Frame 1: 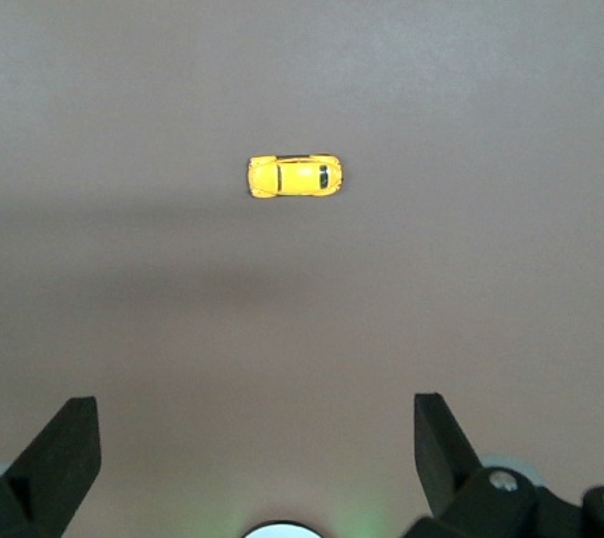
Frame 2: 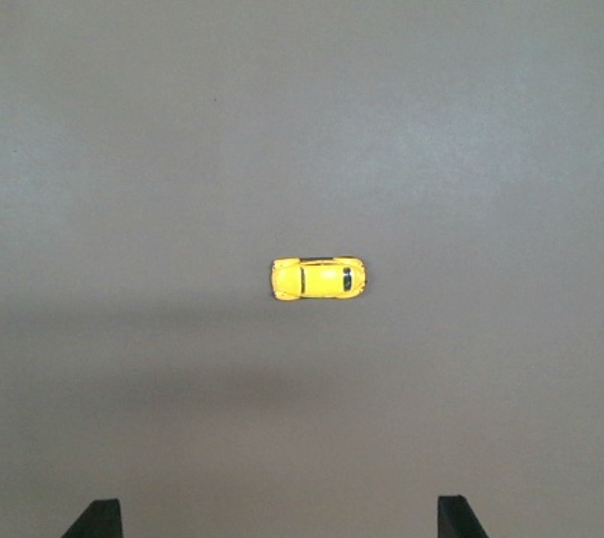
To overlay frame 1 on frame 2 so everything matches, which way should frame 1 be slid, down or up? down
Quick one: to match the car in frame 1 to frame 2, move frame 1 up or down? down
